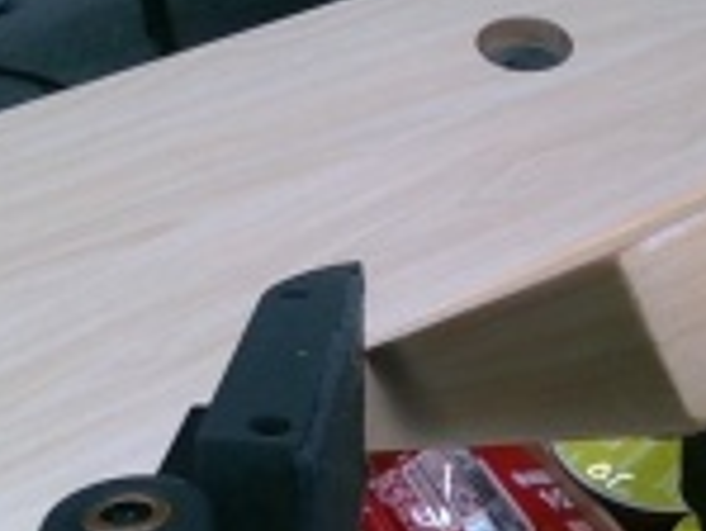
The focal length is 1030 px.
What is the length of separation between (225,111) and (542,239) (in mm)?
168

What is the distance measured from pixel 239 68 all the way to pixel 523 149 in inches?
5.95

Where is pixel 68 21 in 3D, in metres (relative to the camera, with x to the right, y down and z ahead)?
(-0.446, -0.387, 1.687)

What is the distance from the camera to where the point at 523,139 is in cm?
47.4

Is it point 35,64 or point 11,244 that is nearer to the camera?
point 11,244

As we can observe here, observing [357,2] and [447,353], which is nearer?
[447,353]

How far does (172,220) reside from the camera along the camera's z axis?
1.465 feet

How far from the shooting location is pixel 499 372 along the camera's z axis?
0.089m

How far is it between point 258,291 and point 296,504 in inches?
13.44

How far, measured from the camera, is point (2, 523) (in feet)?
1.139

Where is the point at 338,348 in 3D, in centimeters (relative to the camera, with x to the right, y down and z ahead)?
(-0.1, 0.7, 8.9)

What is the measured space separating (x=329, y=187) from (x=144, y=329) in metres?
0.106

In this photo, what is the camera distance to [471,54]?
0.524 metres

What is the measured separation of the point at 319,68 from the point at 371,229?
120 mm

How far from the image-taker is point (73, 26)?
1679mm

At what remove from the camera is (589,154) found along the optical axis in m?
0.465

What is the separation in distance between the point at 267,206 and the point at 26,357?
0.118 meters

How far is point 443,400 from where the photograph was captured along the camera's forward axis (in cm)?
10.2

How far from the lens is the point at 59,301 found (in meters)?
0.417

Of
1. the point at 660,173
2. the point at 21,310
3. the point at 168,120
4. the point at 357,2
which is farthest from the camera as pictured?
the point at 357,2

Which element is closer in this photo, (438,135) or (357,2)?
(438,135)

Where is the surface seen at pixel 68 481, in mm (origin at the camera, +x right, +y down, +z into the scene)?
(-96, 74, 358)

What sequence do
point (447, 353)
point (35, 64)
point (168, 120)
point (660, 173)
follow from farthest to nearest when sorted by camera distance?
point (35, 64) → point (168, 120) → point (660, 173) → point (447, 353)
